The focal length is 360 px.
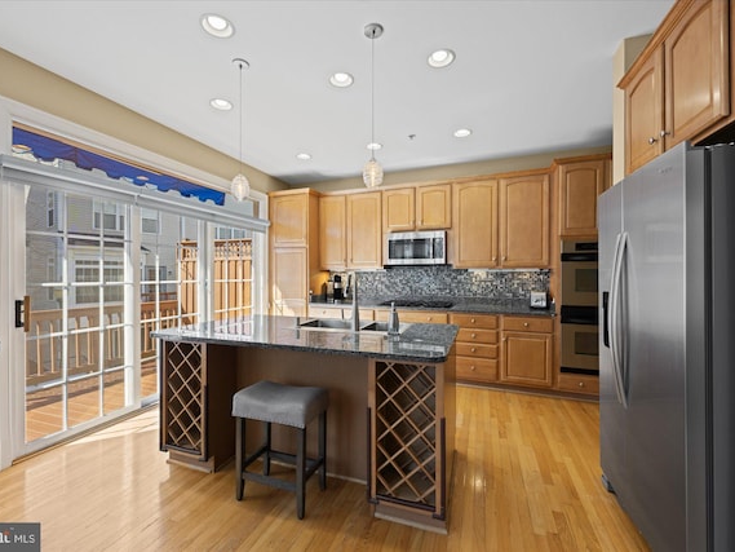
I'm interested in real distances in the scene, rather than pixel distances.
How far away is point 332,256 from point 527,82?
9.91ft

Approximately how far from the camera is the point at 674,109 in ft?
5.41

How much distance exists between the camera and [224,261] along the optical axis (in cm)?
420

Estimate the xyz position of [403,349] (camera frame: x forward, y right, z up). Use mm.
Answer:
(1757, 176, -360)

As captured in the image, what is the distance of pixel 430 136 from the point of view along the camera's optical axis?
3.59m

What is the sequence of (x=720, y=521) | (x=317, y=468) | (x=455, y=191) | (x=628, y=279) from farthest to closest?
(x=455, y=191) > (x=317, y=468) > (x=628, y=279) > (x=720, y=521)

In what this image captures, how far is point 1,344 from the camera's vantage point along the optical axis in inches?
86.1

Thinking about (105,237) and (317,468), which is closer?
(317,468)

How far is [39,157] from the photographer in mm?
2440

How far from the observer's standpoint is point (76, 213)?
2.69m

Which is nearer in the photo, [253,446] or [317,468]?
[317,468]

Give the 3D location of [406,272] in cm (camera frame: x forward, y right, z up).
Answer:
(482, 52, 5)

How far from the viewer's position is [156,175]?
3246mm

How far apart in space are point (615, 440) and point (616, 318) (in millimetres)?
666

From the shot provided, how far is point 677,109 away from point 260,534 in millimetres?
2744

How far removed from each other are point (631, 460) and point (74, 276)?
145 inches

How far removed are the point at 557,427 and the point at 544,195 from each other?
7.47 feet

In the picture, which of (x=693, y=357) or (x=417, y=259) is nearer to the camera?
(x=693, y=357)

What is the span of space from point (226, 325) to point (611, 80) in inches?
128

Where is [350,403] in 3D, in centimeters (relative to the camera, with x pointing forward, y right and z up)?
(216, -10, -77)

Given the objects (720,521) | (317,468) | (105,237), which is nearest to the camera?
(720,521)

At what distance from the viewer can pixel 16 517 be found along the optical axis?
1783mm

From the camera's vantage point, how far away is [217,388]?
89.9 inches
